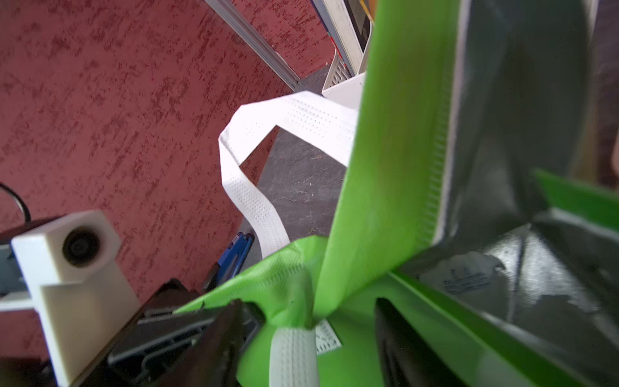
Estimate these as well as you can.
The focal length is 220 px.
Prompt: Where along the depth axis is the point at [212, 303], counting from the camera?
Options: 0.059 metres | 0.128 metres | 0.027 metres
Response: 0.128 metres

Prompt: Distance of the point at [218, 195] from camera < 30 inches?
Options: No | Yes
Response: Yes

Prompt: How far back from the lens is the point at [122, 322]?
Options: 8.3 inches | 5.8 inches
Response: 5.8 inches

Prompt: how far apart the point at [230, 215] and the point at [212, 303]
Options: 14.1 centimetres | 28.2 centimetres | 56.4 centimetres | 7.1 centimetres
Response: 56.4 centimetres

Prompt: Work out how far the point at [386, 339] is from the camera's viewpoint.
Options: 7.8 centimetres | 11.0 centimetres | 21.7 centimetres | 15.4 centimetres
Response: 7.8 centimetres

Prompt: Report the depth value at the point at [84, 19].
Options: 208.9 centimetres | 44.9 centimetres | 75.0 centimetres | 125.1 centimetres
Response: 44.9 centimetres

